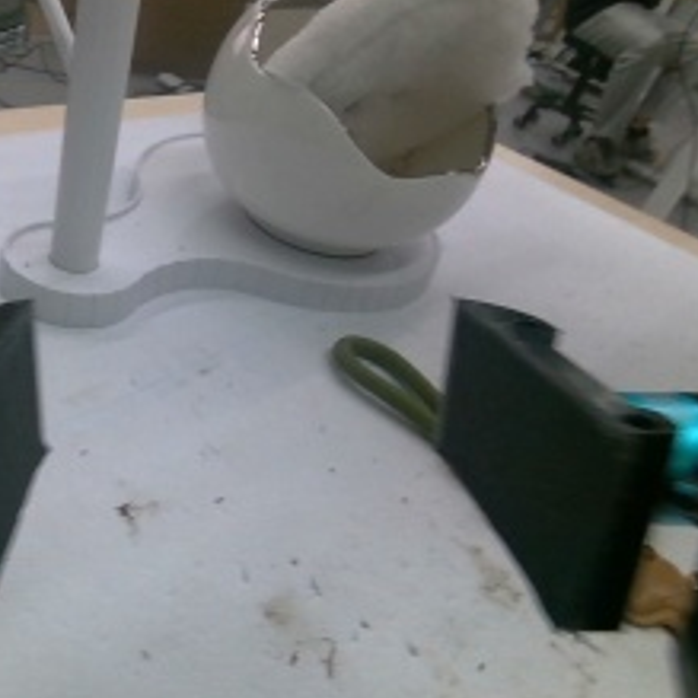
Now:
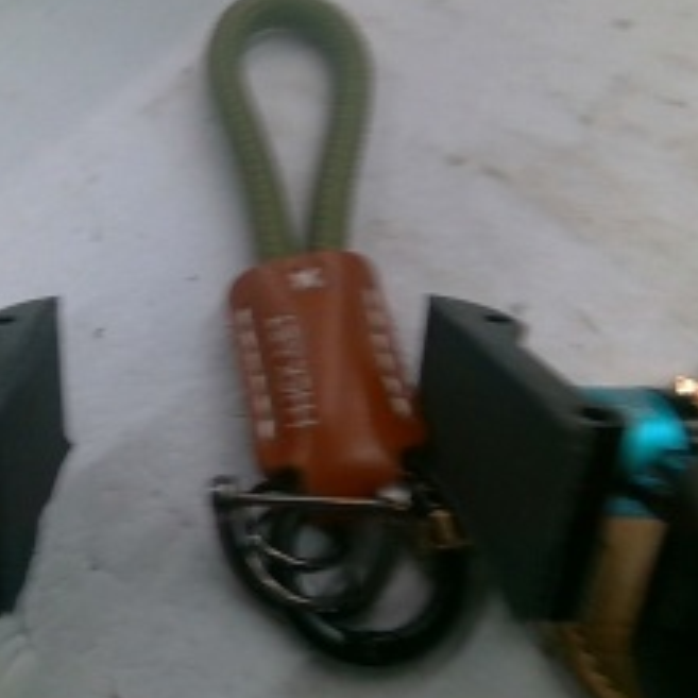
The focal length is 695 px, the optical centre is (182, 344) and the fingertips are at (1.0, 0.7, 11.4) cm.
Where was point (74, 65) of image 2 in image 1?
[304, 350]
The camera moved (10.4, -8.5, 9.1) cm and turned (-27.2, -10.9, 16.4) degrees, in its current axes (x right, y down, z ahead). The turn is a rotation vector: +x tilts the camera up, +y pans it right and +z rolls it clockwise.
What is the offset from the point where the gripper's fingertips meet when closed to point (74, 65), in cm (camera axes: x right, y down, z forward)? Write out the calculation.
Match in image 1: (304, 350)
Lens distortion: small
Corrected for the turn = (304, 350) rotated by (27.2, 10.9, -16.4) degrees = (417, -79)
Shift in x = 417 - 74 = 343 px
Pixels from centre = 417 - 182 = 235 px
Depth = (focal length * move right - pixels from centre * move ahead) / shift = (695 * 10.4 - 235 * 9.1) / 343 = (7228 - 2138.5) / 343 = 5089.5 / 343 = 14.8 cm
Right of the camera = (x - centre x) * depth / focal length = (74 - 182) * 14.8 / 695 = -2.3 cm
Down from the camera = (y - centre y) * depth / focal length = (65 - 344) * 14.8 / 695 = -5.9 cm
From the fingertips = (right, down, depth) - fingertips = (-2.3, -5.9, 14.8) - (1.0, 0.7, 11.4) = (-3.3, -6.6, 3.4) cm
Between the fingers? no
